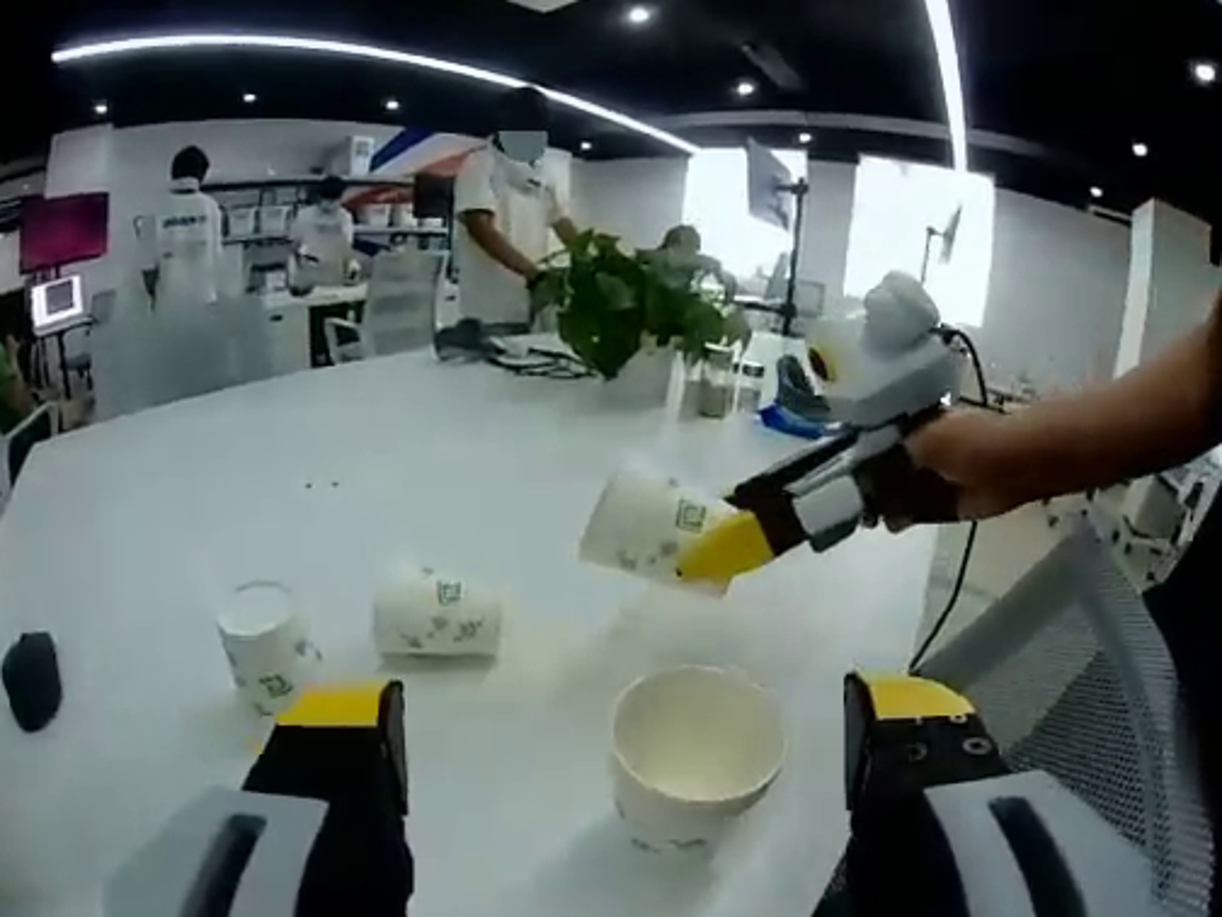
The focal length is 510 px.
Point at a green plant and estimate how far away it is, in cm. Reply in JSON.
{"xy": [619, 299], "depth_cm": 80.5}
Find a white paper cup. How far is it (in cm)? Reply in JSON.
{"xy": [275, 661], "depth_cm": 21.4}
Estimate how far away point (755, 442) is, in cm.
80.0
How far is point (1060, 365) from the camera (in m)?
3.77
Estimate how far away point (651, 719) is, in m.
0.20
